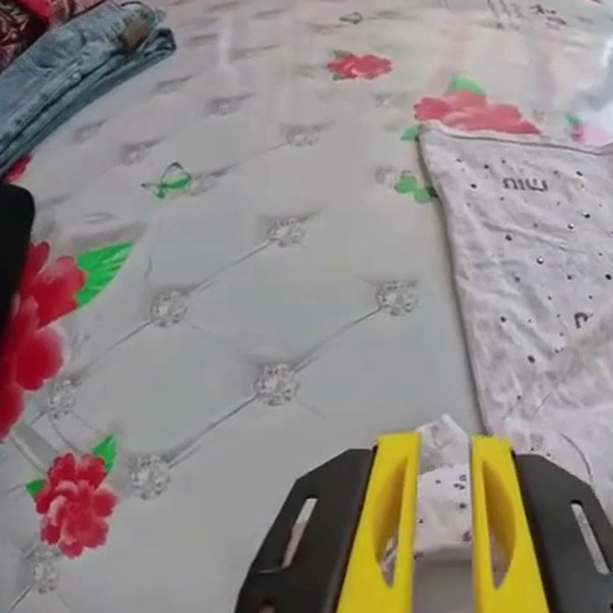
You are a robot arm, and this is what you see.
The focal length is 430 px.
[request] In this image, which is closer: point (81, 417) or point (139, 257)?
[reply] point (81, 417)
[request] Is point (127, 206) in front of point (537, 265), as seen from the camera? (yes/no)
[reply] no
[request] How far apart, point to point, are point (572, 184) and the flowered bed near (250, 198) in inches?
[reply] about 13.8 in
